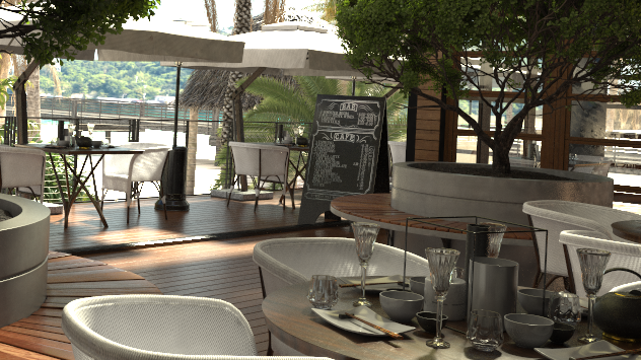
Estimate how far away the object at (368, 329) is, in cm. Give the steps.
Edges: (313, 308), (409, 332)
True size: about 25.2 cm
Apparent size = sqrt((409 - 313)^2 + (332 - 308)^2) = 99 px
Focal length: about 900 px
Depth = focal length * true size / apparent size = 900 * 25.2 / 99 = 229.1 cm
